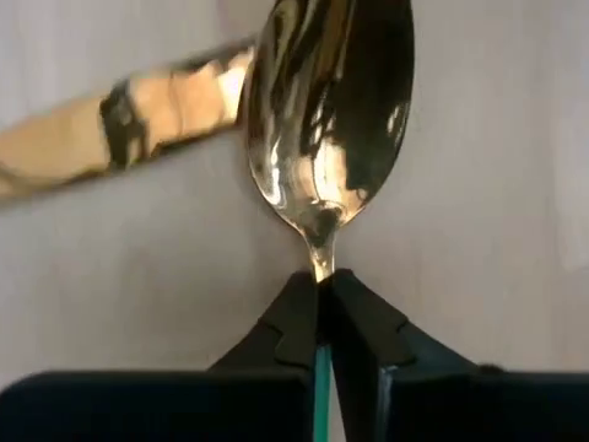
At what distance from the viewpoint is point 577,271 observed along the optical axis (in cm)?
12.6

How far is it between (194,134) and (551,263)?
0.112 metres

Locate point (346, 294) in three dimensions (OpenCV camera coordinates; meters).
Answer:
(0.011, 0.016, 0.085)

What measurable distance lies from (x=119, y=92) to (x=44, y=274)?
0.047m

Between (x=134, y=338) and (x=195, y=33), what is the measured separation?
0.077m

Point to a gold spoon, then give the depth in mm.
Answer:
[331, 111], 96 mm

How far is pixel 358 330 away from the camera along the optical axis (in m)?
0.071

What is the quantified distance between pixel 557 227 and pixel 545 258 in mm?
10

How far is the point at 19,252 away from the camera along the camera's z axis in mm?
92

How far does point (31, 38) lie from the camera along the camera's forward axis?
0.294ft

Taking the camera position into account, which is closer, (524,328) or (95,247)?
(95,247)

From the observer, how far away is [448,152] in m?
0.114

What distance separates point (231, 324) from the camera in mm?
104

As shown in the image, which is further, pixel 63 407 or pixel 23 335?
pixel 23 335

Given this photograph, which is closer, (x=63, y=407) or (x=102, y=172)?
(x=63, y=407)

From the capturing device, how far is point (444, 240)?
0.115 meters

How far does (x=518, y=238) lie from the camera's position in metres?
0.120

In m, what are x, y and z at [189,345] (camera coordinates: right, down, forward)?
(-0.027, 0.032, 0.102)
